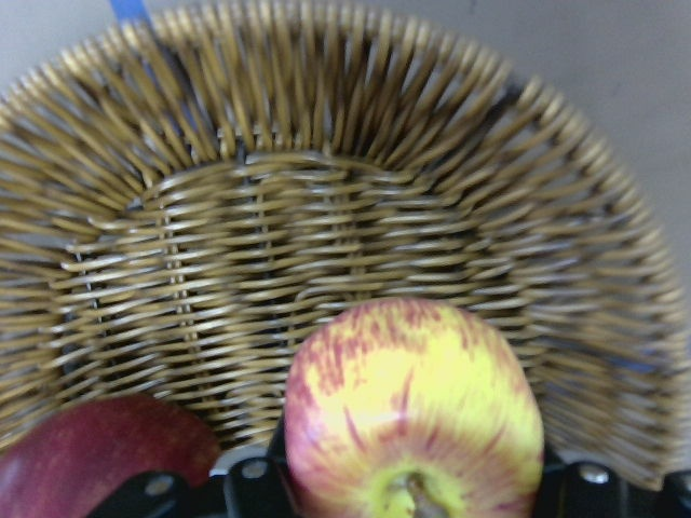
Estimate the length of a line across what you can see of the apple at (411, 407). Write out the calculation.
Actual size ≈ 5.8 cm
Edges: (285, 407), (538, 407)
Size in pixels = 538 - 285 = 253 px
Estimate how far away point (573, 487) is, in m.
0.10
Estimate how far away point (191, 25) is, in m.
0.15
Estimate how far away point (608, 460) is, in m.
0.19
